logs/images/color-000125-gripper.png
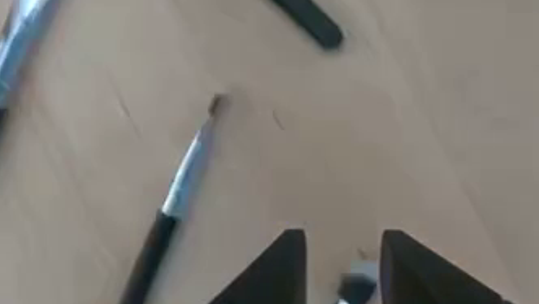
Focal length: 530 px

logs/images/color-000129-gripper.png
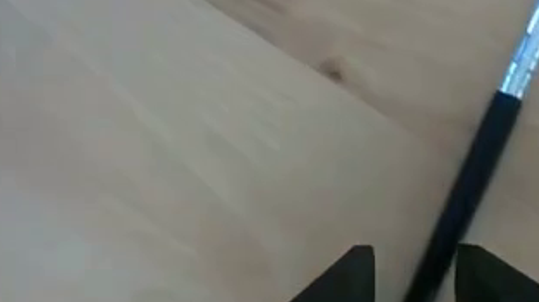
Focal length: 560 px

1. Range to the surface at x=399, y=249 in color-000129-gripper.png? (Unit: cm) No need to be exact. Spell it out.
thirteen centimetres
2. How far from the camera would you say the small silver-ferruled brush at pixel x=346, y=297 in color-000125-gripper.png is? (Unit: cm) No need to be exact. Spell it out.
fifteen centimetres
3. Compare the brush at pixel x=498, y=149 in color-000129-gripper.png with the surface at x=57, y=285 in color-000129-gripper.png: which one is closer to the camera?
the brush at pixel x=498, y=149 in color-000129-gripper.png
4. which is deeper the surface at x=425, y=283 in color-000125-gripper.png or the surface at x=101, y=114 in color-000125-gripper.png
the surface at x=101, y=114 in color-000125-gripper.png
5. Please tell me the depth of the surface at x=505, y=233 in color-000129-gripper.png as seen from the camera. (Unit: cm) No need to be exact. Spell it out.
thirteen centimetres
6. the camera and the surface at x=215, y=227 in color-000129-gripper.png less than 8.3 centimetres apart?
nope
